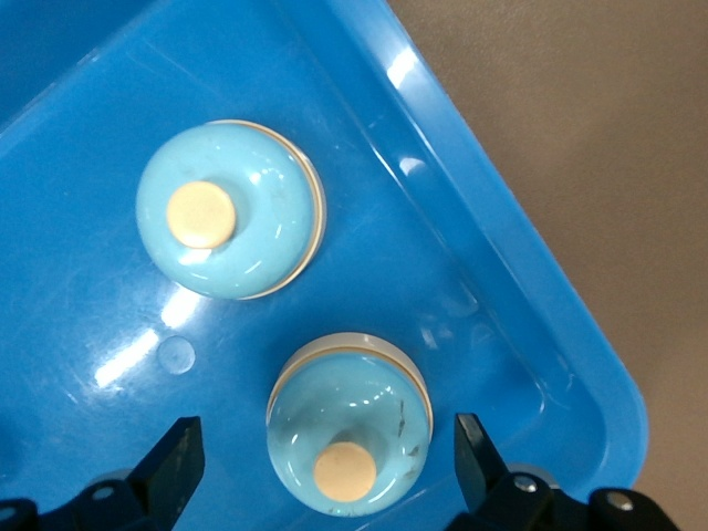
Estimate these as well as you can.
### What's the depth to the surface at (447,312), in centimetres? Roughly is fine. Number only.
17

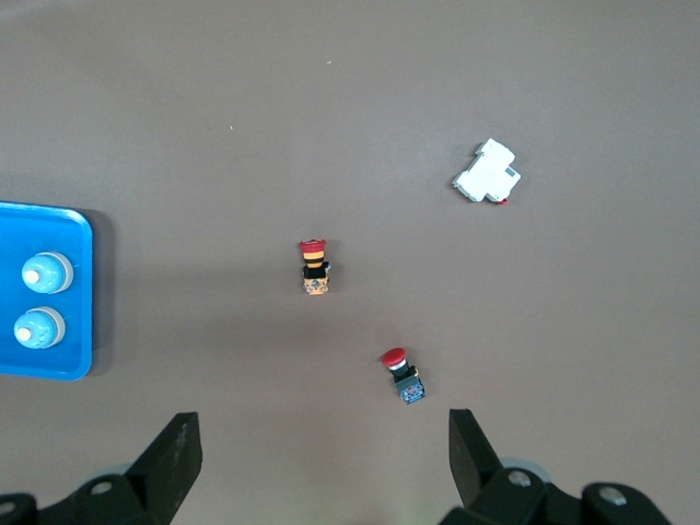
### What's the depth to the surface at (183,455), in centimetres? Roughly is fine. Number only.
13

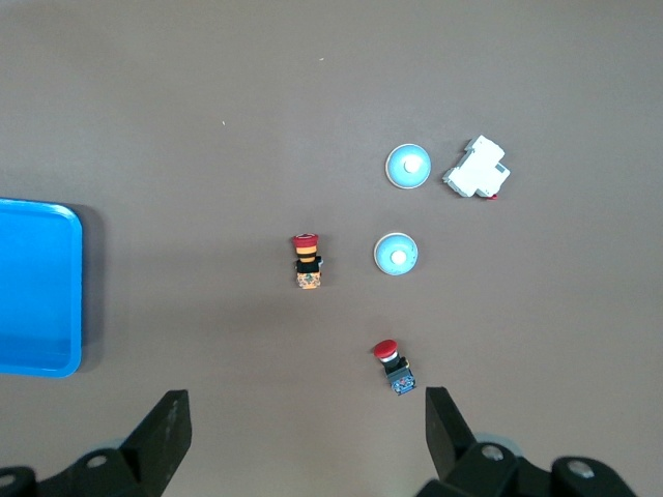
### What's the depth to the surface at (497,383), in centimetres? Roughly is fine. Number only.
63

